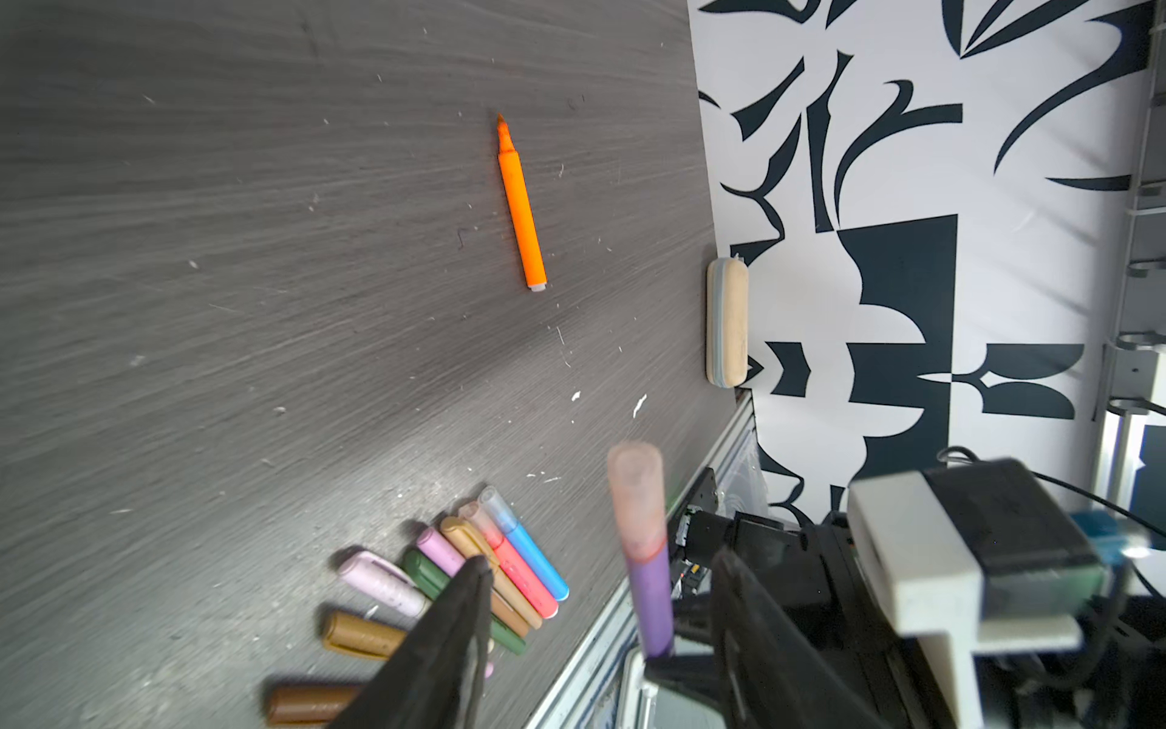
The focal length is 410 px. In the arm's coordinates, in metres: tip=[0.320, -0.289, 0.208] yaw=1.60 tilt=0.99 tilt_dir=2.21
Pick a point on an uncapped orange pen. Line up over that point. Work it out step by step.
Uncapped orange pen: pixel (521, 208)
Going straight down, the gripper lands at: (305, 462)
Error right in the image ≈ 0.132 m
Error up in the image ≈ 0.160 m
Image right, in the arm's axes = (cos(yaw), sin(yaw)) = (cos(1.60), sin(1.60)) = (-0.029, 1.000)
Image up, in the arm's axes = (-sin(yaw), cos(yaw)) = (-1.000, -0.029)
Move = error right × image right + error up × image up = 0.132 × (-0.029, 1.000) + 0.160 × (-1.000, -0.029) = (-0.164, 0.127) m
Goal = tip + move = (0.320, -0.289) + (-0.164, 0.127) = (0.156, -0.162) m
Distance to move = √((-0.164)² + 0.127²) = 0.207 m
Lined up before moving (within 0.02 m)? 0.207 ≥ 0.02, so no
